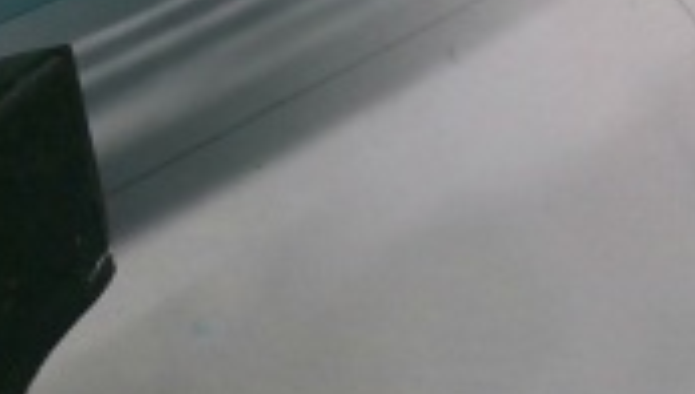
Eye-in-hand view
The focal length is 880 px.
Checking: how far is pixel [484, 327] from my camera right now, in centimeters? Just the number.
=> 12.8
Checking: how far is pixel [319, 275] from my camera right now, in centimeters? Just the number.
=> 13.1
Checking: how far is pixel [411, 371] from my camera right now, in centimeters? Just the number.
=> 12.6
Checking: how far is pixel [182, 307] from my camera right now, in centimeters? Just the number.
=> 12.9
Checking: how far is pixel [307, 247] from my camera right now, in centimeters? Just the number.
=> 13.2
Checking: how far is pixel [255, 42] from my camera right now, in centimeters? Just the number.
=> 14.4
